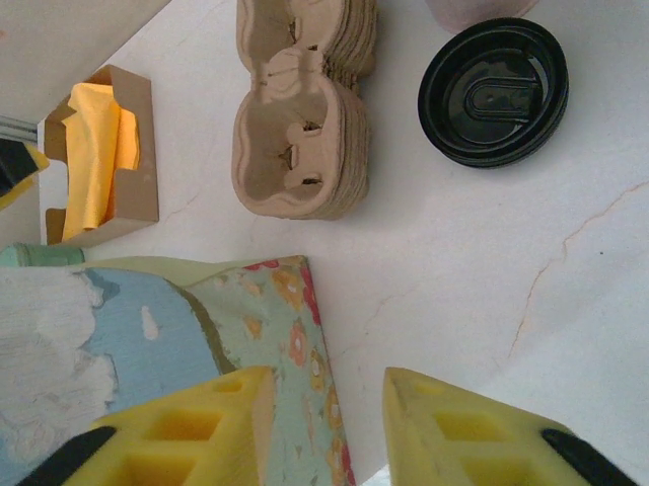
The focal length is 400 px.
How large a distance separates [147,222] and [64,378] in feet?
1.196

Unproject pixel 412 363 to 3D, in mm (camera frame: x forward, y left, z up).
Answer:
(316, -71, -96)

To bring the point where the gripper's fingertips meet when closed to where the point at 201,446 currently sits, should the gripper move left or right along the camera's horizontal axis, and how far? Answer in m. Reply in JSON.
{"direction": "left", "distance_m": 0.019}

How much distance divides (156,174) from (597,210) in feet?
1.623

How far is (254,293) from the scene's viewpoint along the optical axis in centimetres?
30.1

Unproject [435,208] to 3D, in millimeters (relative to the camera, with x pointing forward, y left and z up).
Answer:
(311, -88, 27)

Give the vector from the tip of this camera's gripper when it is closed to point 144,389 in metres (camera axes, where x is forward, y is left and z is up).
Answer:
(0.111, 0.094, -0.042)

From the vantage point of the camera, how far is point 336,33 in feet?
0.892

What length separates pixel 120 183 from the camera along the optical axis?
0.493 metres

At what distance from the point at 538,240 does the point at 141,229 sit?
48.9 centimetres

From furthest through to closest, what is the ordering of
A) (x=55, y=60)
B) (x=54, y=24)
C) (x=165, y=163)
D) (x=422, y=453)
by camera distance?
(x=55, y=60)
(x=54, y=24)
(x=165, y=163)
(x=422, y=453)

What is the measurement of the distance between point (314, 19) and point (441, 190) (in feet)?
0.578

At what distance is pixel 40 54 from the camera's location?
637 millimetres

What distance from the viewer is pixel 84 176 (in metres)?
0.598

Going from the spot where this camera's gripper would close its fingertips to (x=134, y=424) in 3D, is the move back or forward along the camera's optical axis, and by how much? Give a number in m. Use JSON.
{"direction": "back", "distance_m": 0.030}

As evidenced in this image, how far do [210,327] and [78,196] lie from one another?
0.486 metres

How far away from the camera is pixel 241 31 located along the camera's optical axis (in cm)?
32.2

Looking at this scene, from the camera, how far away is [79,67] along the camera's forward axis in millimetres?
678

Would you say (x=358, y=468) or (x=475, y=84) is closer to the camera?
(x=475, y=84)

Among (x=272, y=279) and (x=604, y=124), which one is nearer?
(x=604, y=124)

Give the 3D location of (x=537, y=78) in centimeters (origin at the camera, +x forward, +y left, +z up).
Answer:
(25.1, -13.7, 10.5)

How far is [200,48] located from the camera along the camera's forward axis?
495 millimetres

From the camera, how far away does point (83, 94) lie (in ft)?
1.733

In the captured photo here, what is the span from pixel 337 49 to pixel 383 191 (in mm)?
118

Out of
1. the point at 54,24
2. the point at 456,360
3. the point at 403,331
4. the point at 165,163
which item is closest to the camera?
the point at 456,360

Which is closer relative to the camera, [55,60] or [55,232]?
[55,232]

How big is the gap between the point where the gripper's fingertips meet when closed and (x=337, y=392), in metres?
0.280
